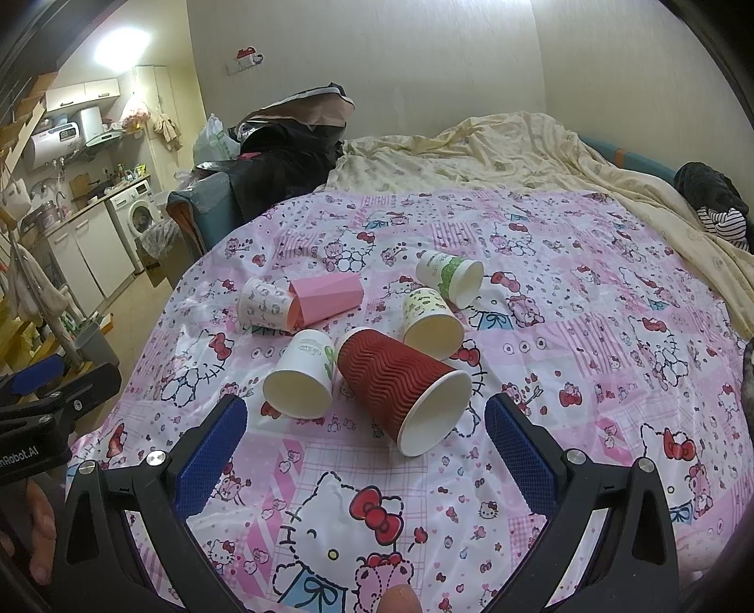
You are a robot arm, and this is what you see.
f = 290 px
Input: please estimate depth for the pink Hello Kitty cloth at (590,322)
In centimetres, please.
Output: 30.9 centimetres.
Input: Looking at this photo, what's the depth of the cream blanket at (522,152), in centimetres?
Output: 106.5 centimetres.
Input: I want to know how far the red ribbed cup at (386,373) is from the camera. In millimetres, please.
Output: 240 millimetres.
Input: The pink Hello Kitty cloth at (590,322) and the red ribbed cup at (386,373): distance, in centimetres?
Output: 30.0 centimetres.
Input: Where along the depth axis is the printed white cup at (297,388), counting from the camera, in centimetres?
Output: 26.6 centimetres.
